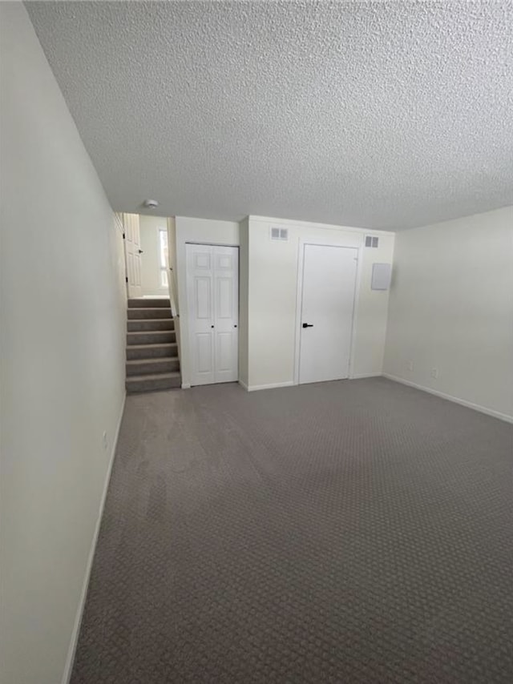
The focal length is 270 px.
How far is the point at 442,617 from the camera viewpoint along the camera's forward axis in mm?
1205

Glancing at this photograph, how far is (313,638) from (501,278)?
3.82 m

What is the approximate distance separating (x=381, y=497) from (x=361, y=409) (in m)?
1.52

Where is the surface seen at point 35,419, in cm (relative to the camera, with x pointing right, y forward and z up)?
(-71, 87, -25)

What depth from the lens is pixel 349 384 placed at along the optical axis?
14.0ft

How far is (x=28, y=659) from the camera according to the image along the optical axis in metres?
0.76

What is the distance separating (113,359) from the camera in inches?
104

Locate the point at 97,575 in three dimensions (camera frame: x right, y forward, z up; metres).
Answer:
(-0.80, 1.36, -1.18)

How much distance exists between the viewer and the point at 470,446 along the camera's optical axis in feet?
8.39

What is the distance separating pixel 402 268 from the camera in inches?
167

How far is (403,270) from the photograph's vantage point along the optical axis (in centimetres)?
422

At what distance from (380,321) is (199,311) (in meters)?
2.99

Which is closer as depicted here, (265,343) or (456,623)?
(456,623)

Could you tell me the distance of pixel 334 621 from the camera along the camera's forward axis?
1186mm

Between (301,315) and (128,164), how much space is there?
9.04 ft

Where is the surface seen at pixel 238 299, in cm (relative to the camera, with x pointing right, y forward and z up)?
(-28, 411, 65)

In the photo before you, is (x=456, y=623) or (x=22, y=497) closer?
(x=22, y=497)

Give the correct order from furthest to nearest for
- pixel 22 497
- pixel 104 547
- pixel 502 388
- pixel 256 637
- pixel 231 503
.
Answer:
pixel 502 388, pixel 231 503, pixel 104 547, pixel 256 637, pixel 22 497

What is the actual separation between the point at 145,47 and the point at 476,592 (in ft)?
9.27

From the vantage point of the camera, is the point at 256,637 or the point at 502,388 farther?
the point at 502,388

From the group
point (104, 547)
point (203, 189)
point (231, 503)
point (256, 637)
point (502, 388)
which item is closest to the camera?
point (256, 637)

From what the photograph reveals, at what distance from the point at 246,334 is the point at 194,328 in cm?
76

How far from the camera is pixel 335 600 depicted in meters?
1.26
